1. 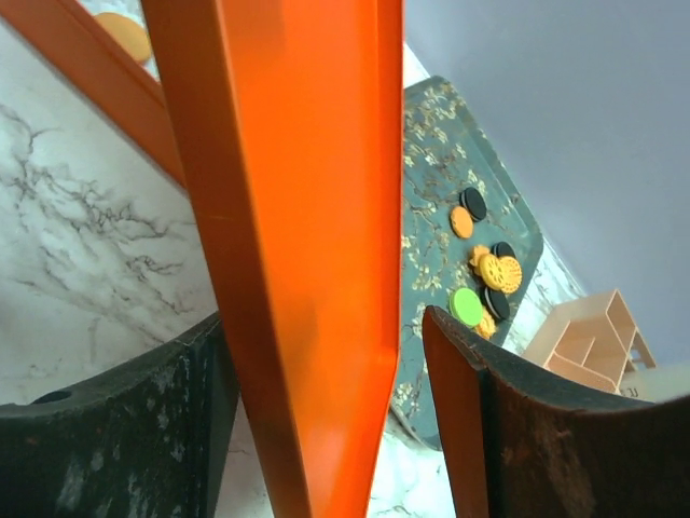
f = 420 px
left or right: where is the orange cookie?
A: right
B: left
A
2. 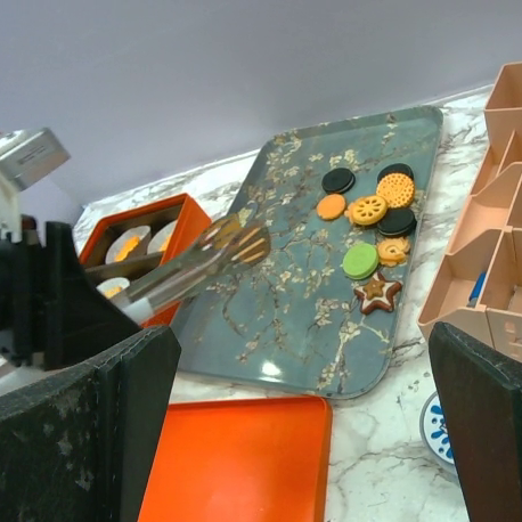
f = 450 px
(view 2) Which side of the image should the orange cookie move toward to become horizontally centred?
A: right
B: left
B
